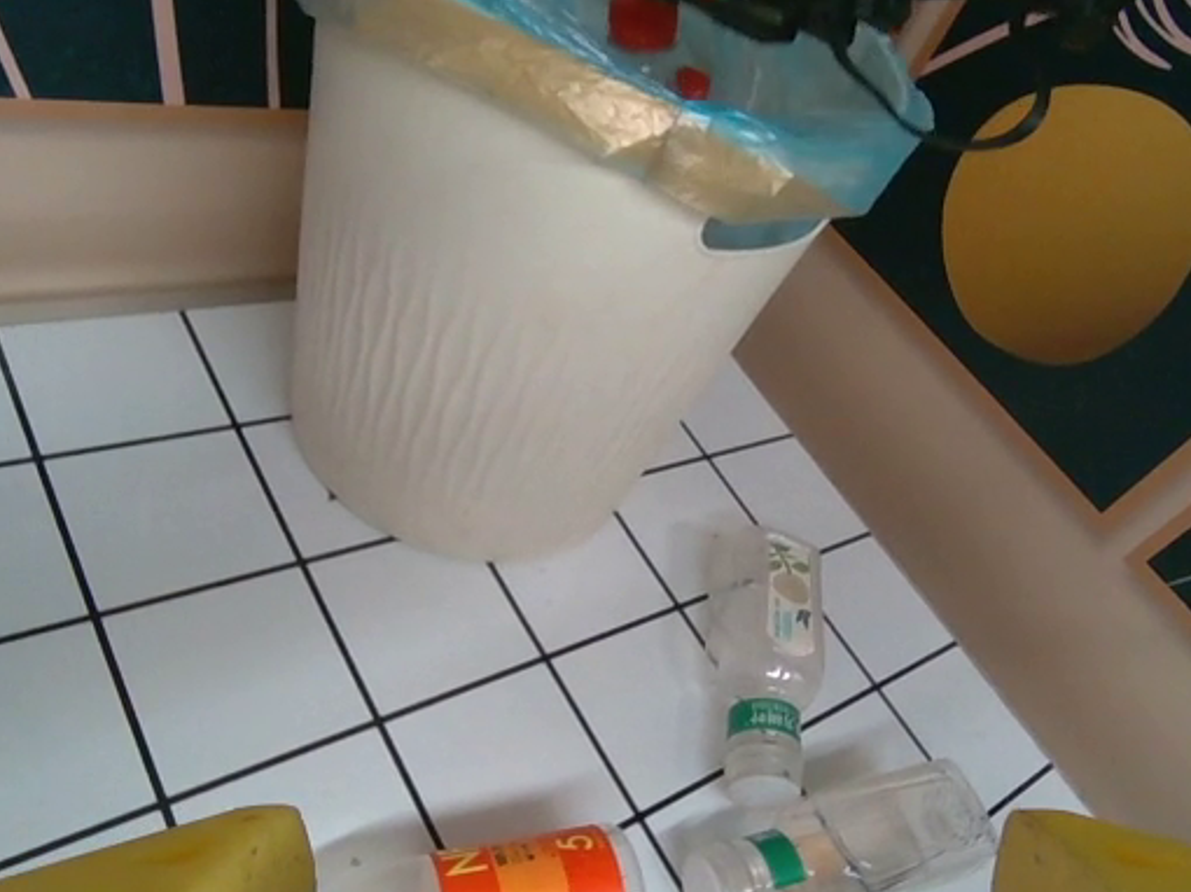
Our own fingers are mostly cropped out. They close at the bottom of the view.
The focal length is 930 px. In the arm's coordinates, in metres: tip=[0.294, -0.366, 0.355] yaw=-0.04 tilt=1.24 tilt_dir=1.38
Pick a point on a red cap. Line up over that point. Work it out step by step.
Red cap: pixel (641, 19)
Spot straight below the gripper: below the image
Offset right in the image: about 0.010 m
Offset up in the image: about 0.336 m
Image right, in the arm's axes = (cos(yaw), sin(yaw)) = (cos(-0.04), sin(-0.04)) = (0.999, -0.040)
Image up, in the arm's axes = (-sin(yaw), cos(yaw)) = (0.040, 0.999)
Move = offset right * image right + offset up * image up = 0.010 * (0.999, -0.040) + 0.336 * (0.040, 0.999) = (0.023, 0.335) m
Goal = tip + move = (0.294, -0.366) + (0.023, 0.335) = (0.317, -0.031) m
Distance to move = sqrt(0.023^2 + 0.335^2) = 0.336 m
Lined up before the move (within 0.02 m)? 0.336 >= 0.02, so no
